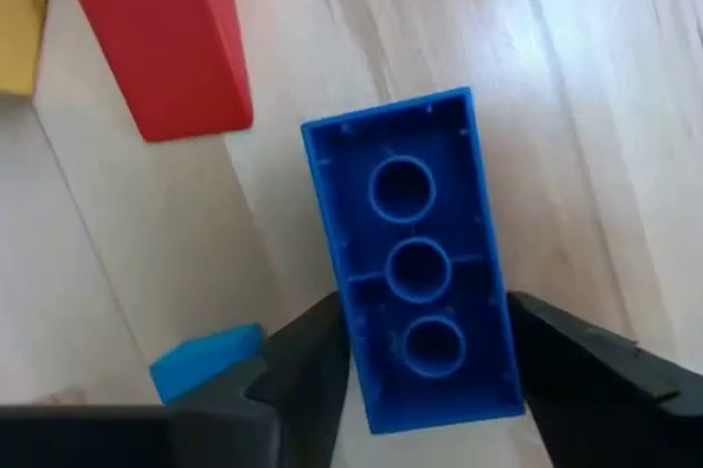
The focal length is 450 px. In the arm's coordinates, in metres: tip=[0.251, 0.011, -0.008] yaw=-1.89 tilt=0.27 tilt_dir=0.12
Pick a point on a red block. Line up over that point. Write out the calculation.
Red block: at (166, 52)
Spot straight below the gripper: (437, 311)
Error right in the image: about -0.060 m
Error up in the image: about 0.059 m
Image right, in the arm's axes = (cos(yaw), sin(yaw)) = (cos(-1.89), sin(-1.89)) = (-0.314, -0.949)
Image up, in the arm's axes = (-sin(yaw), cos(yaw)) = (0.949, -0.314)
Move = error right * image right + error up * image up = -0.060 * (-0.314, -0.949) + 0.059 * (0.949, -0.314) = (0.075, 0.038) m
New position = tip + move = (0.251, 0.011) + (0.075, 0.038) = (0.326, 0.049) m
Distance to move = sqrt(0.075^2 + 0.038^2) = 0.084 m
Lined up before moving (within 0.02 m)? 0.084 >= 0.02, so no
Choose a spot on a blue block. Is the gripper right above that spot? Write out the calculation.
Blue block: at (417, 260)
Spot straight below the gripper: (437, 311)
Error right in the image: about -0.003 m
Error up in the image: about 0.017 m
Image right, in the arm's axes = (cos(yaw), sin(yaw)) = (cos(-1.89), sin(-1.89)) = (-0.314, -0.949)
Image up, in the arm's axes = (-sin(yaw), cos(yaw)) = (0.949, -0.314)
Move = error right * image right + error up * image up = -0.003 * (-0.314, -0.949) + 0.017 * (0.949, -0.314) = (0.017, -0.002) m
New position = tip + move = (0.251, 0.011) + (0.017, -0.002) = (0.268, 0.009) m
Distance to move = sqrt(0.017^2 + (-0.002)^2) = 0.017 m
Lined up (within 0.02 m)? 0.017 < 0.02, so yes
